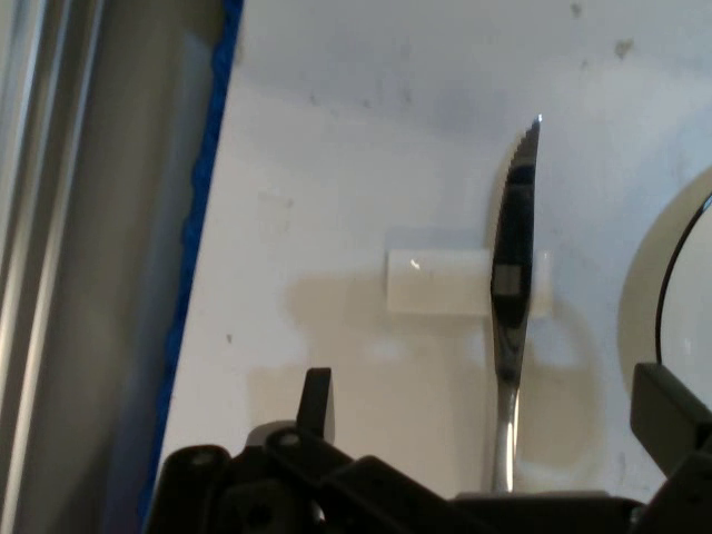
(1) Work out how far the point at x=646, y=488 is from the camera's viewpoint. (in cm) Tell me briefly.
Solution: About 29.7 cm from the camera.
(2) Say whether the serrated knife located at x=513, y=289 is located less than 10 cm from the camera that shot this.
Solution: no
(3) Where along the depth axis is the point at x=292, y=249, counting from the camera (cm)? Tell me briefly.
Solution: Roughly 33.6 cm from the viewpoint.
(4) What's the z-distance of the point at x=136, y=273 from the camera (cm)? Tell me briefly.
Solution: Maybe 61.8 cm.
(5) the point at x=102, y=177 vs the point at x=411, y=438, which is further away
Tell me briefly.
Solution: I'd go with the point at x=102, y=177.
